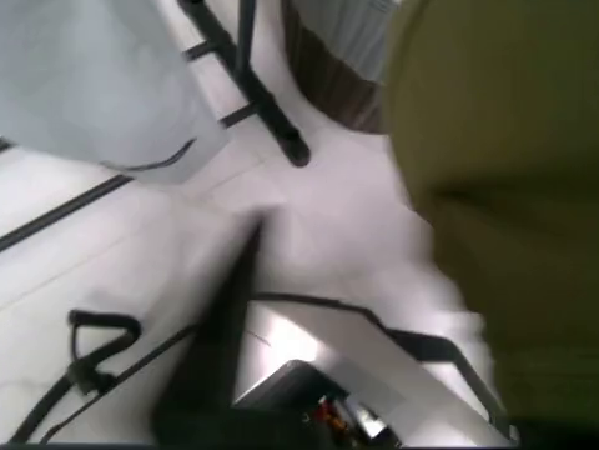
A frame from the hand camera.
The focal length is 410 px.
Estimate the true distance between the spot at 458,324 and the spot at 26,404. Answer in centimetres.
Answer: 72.2 cm.
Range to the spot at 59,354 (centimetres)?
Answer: 64.0 cm.
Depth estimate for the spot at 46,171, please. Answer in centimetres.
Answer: 68.7 cm.
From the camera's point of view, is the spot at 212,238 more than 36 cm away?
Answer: Yes.
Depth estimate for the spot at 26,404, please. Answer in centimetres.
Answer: 62.0 cm.
